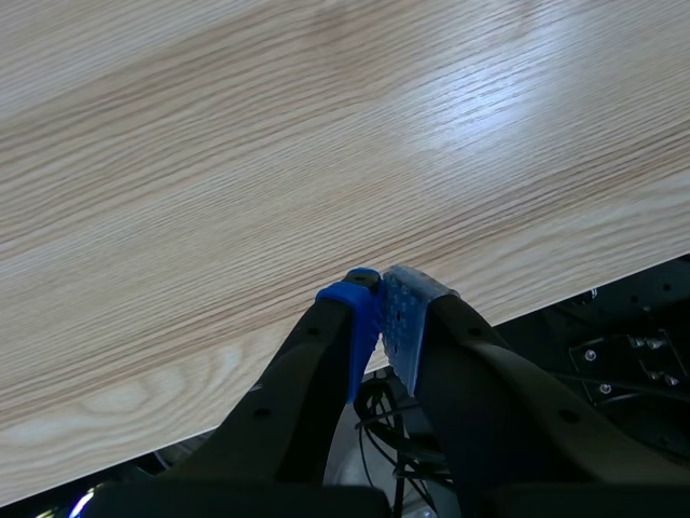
- the spot at pixel column 202, row 31 observed depth: 23 cm
- the spot at pixel column 387, row 52 camera range: 21 cm
- estimated depth of the spot at pixel column 74, row 427: 21 cm
- distance from camera to the spot at pixel column 113, row 145: 23 cm
- depth of the spot at pixel column 665, row 37: 19 cm
- the spot at pixel column 492, row 161 z distance from camera: 20 cm
- measured depth of the spot at pixel column 526, row 151: 20 cm
